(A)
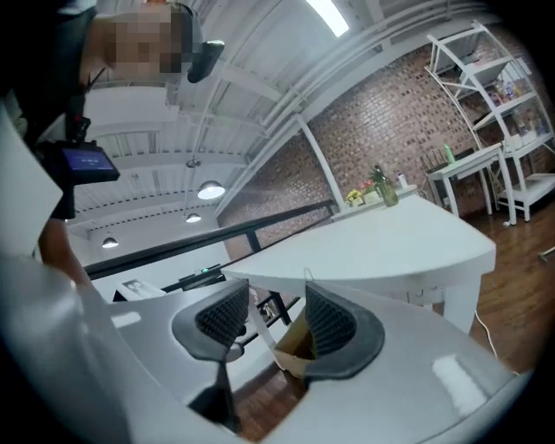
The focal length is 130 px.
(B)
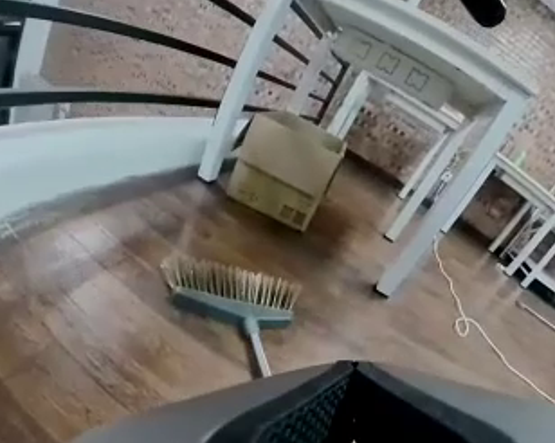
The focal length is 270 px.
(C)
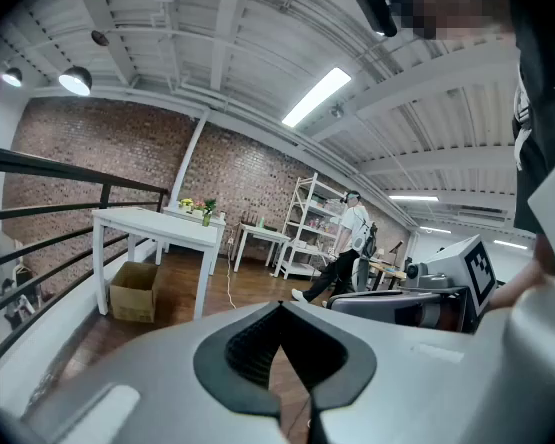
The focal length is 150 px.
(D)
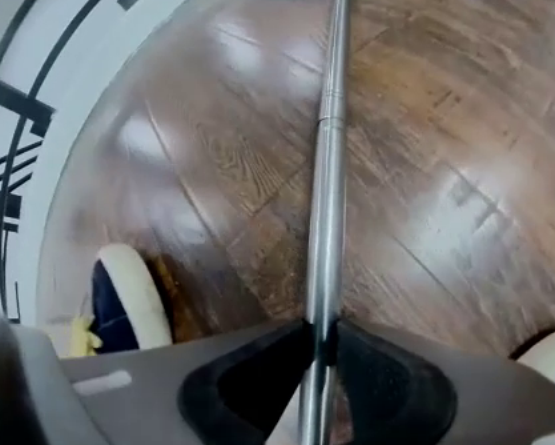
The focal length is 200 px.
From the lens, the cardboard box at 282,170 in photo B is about 0.75 m away.
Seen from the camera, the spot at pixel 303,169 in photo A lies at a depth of 1.90 m.
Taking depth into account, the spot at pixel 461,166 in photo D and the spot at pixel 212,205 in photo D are 0.15 m apart.
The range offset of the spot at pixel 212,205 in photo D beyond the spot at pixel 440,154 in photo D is 0.05 m.
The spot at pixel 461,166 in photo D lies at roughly 0.08 m from the camera.
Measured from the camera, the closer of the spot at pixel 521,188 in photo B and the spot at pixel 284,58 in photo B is the spot at pixel 521,188 in photo B.
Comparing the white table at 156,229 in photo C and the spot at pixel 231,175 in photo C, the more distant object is the spot at pixel 231,175 in photo C.
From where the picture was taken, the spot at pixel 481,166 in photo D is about 0.07 m away.
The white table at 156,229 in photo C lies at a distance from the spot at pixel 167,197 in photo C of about 1.60 m.
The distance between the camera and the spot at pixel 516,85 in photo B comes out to 0.42 m.
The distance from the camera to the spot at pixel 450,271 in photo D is 0.07 m.
